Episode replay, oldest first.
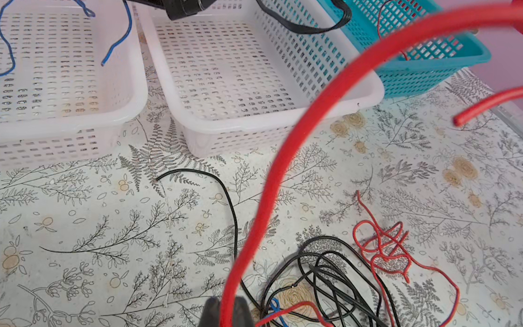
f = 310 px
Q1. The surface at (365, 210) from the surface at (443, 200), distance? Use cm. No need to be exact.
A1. 13 cm

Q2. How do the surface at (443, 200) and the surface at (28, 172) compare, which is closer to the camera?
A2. The surface at (28, 172)

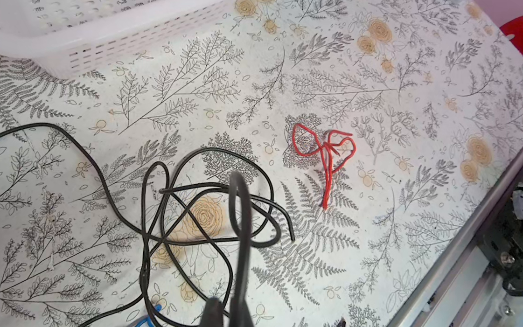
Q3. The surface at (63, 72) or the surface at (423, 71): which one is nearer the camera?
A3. The surface at (63, 72)

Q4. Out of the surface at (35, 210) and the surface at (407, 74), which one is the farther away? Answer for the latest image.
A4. The surface at (407, 74)

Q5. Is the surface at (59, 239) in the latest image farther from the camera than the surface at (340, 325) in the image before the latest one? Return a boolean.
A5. False

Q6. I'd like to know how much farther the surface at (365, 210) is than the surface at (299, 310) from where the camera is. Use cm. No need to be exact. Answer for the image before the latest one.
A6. 9 cm

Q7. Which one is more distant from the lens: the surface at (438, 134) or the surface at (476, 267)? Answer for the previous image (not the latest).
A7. The surface at (438, 134)

